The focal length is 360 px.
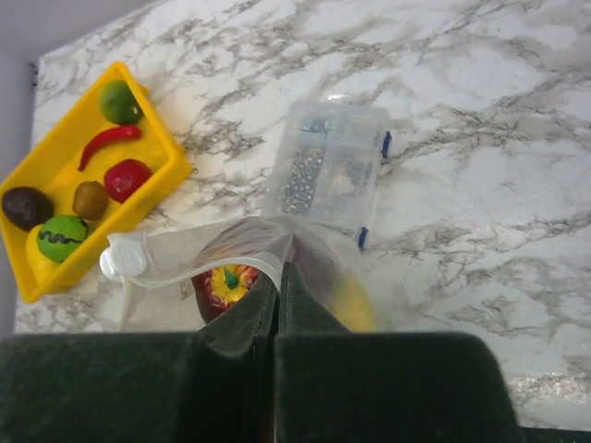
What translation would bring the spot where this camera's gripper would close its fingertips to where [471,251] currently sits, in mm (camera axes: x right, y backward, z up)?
(204, -263, -12)

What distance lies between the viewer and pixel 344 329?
8.3 cm

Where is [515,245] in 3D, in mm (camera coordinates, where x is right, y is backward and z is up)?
(240, -396, -25)

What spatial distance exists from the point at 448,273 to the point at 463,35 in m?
0.30

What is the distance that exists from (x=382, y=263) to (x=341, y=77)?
0.877ft

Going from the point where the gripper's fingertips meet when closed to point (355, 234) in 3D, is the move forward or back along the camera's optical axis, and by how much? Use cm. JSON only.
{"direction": "forward", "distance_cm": 31.0}

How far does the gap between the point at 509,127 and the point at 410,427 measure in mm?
473

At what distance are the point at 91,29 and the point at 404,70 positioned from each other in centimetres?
65.7

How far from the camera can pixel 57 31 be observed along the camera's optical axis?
745 mm

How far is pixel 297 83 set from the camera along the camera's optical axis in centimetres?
53.6

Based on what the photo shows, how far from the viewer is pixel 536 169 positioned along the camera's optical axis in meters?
0.40

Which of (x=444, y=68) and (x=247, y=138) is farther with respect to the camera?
(x=247, y=138)

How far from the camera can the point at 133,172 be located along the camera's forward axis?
552 mm

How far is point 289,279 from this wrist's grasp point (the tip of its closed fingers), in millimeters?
25

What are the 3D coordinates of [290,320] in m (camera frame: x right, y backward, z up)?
(-0.002, -0.088, -0.023)

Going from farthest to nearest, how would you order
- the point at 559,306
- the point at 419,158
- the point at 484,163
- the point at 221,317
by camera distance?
the point at 419,158, the point at 484,163, the point at 559,306, the point at 221,317

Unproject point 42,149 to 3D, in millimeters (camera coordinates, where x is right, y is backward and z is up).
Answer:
(-465, -651, 133)

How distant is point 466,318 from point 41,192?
29.05 inches

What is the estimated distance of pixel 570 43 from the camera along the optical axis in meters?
0.41

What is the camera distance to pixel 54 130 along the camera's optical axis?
2.085ft

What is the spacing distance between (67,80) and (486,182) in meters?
0.81

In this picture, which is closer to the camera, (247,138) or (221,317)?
(221,317)

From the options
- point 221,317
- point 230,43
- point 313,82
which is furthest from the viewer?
point 230,43

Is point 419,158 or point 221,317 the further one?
point 419,158

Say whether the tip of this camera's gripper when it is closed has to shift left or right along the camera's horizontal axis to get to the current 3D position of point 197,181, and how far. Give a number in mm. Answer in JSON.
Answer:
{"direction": "left", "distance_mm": 154}

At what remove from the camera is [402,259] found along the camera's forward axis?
1.443 feet

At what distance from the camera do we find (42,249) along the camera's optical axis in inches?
22.49
